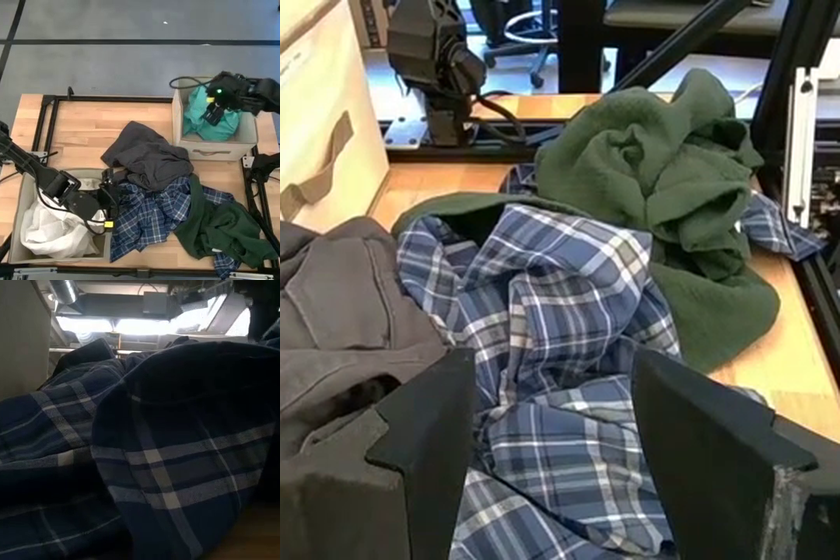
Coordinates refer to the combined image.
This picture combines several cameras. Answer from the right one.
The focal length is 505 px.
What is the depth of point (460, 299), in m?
0.297
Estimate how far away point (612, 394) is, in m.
0.262
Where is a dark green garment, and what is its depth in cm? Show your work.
Position in the image: (674, 202)
Endpoints: (596, 102), (778, 307)
Apparent span = sqrt((778 - 596)^2 + (307 - 102)^2) = 274 px
Real span: about 23.0 cm
Depth = focal length * real span / apparent span = 505 * 23.0 / 274 = 42.4 cm
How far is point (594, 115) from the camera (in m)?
0.452
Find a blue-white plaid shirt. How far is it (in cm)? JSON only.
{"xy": [559, 336], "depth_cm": 27.6}
